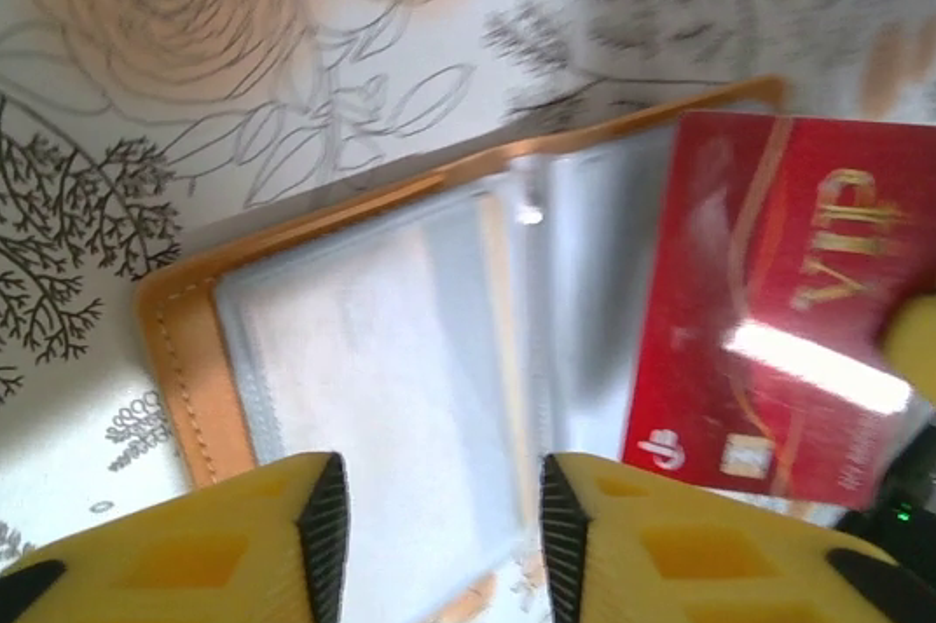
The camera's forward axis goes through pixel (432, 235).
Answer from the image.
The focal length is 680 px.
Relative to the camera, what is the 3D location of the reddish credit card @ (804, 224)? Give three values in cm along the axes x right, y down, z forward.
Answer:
(7.3, -0.2, 13.3)
